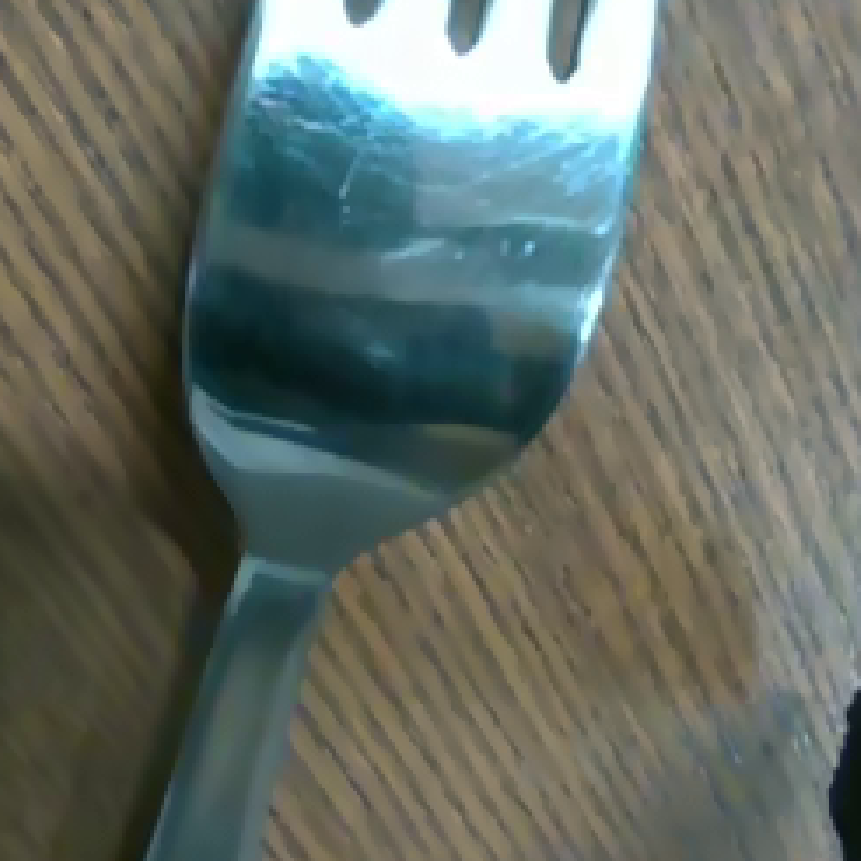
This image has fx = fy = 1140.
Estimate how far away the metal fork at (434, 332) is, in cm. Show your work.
Real size ≈ 2.7 cm
Edge pixels: (192, 284), (580, 362)
Apparent size = √((580 - 192)² + (362 - 284)²) = 396 px
Distance = focal length · real size / apparent size = 1140 · 2.7 / 396 = 7.8 cm
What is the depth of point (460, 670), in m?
0.100
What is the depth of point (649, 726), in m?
0.103
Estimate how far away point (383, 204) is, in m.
0.074
